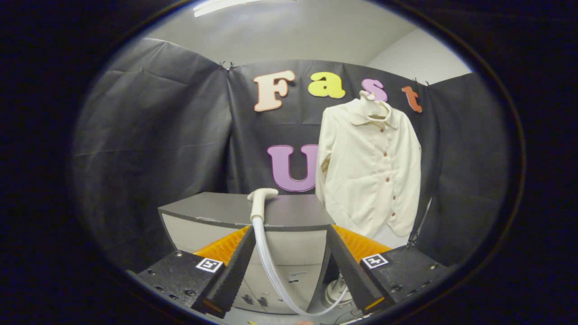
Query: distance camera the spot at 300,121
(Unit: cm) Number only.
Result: 83.7
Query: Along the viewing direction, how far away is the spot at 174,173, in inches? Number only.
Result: 20.5
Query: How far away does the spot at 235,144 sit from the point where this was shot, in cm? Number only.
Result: 80.8
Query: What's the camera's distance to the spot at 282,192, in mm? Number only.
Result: 914
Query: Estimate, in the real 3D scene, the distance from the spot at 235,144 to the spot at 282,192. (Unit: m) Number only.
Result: 0.441
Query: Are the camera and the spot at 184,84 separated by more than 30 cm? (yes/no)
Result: Yes.
